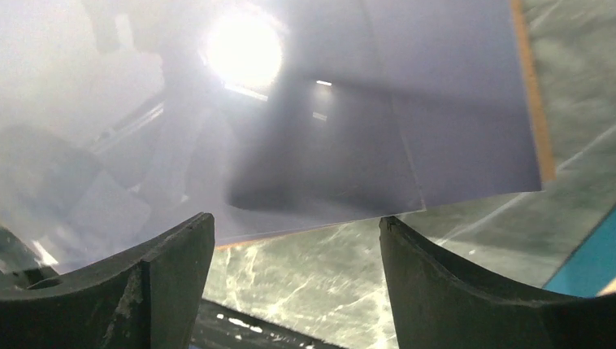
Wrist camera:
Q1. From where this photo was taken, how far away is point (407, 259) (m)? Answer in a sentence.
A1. Measured from the camera, point (407, 259) is 0.107 m away.

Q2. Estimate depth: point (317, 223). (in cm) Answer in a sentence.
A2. The camera sees point (317, 223) at a depth of 16.2 cm.

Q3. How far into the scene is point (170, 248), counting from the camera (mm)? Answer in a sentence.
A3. In this image, the depth of point (170, 248) is roughly 102 mm.

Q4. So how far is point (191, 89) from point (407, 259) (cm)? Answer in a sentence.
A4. Point (407, 259) lies at a distance from point (191, 89) of about 10.0 cm.

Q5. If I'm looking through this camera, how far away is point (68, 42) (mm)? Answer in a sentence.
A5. The z-distance from the camera to point (68, 42) is 138 mm.

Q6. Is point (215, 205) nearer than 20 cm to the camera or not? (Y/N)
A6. Y.

